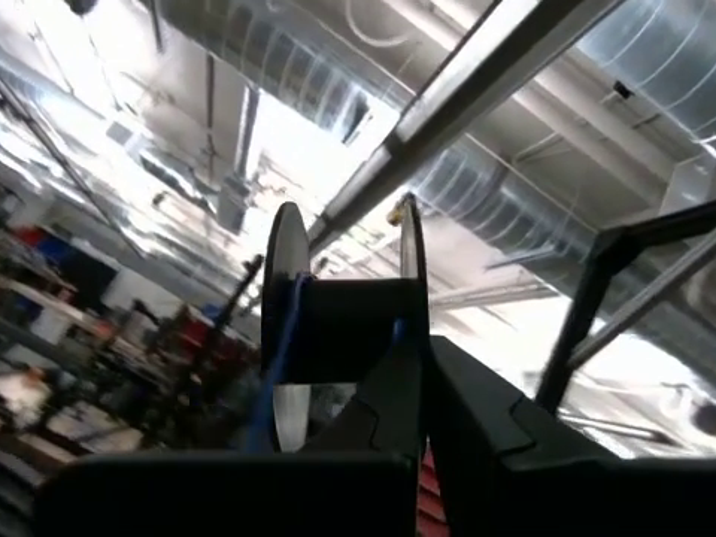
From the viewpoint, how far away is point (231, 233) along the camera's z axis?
5.788 meters

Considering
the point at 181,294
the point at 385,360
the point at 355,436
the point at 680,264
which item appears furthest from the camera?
the point at 181,294

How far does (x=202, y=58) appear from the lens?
144.17 inches

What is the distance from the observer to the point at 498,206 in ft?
9.100

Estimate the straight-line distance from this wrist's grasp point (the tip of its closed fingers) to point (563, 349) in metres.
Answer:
0.682

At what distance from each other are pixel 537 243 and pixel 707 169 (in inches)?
42.97

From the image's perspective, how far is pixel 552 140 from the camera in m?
2.589

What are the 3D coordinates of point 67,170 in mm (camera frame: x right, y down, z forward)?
(-3224, -1086, 5426)

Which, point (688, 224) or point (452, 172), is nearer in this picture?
point (688, 224)

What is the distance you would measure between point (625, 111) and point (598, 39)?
952mm

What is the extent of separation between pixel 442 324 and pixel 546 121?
331.9 centimetres

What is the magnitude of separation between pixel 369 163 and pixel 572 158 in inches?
47.34

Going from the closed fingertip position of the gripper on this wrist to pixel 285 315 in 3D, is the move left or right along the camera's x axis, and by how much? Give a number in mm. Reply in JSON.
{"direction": "left", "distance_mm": 32}

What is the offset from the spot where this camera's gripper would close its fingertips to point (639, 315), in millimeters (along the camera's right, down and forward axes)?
(374, 45, 541)

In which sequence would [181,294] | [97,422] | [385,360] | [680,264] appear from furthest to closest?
1. [181,294]
2. [97,422]
3. [680,264]
4. [385,360]

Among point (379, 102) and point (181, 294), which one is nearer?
point (379, 102)

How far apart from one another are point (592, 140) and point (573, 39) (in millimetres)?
1331

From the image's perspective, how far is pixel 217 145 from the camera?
493.1 centimetres

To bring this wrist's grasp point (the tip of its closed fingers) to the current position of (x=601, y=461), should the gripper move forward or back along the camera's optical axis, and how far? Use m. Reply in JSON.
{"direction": "back", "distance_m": 0.072}

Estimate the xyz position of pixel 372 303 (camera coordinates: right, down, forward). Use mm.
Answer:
(4, 9, 122)

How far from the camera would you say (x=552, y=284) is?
10.192 feet

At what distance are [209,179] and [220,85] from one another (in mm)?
1804

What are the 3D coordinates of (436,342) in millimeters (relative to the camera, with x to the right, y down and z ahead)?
(16, 15, 98)

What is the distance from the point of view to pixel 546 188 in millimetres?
2896

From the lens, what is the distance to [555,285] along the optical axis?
310.5cm

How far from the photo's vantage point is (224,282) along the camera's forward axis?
5.751m

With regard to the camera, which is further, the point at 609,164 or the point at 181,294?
the point at 181,294
